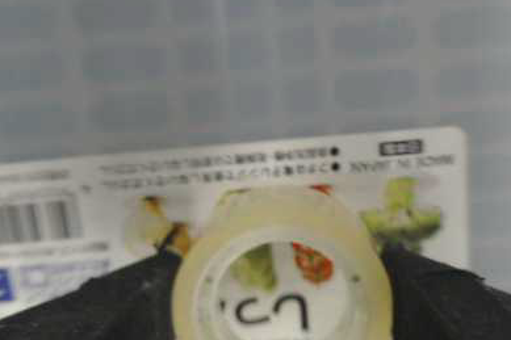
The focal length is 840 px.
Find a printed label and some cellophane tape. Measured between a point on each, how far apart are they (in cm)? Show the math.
Printed label: at (51, 210), depth ≈ 17.7 cm
Cellophane tape: at (283, 315), depth ≈ 18.2 cm
Gap in the image plane ≈ 5.4 cm
Depth gap = 18.2 − 17.7 = 0.5 cm
Total distance = √(gap in the image plane² + depth gap²) = √(5.4² + 0.5²) = 5.4 cm
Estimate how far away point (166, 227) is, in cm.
17.8
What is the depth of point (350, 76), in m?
0.168
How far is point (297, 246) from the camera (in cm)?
17.8
